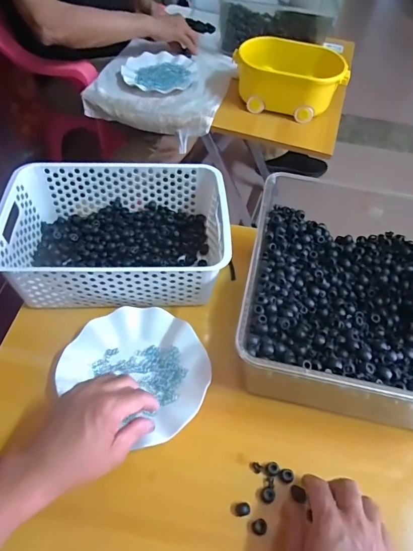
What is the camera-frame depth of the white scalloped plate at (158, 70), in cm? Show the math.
Edges: (121, 66), (196, 77)
Actual size parallel to the image plane ≈ 18.8 cm
Apparent size = √((196 − 121)² + (77 − 66)²) = 76 px
Focal length ≈ 390 px
Distance = focal length × actual size / apparent size = 390 × 18.8 / 76 = 96.5 cm
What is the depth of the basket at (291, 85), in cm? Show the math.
Edges: (238, 77), (350, 77)
Actual size parallel to the image plane ≈ 26.0 cm
Apparent size = 350 − 238 = 112 px
Distance = focal length × actual size / apparent size = 390 × 26.0 / 112 = 90.5 cm
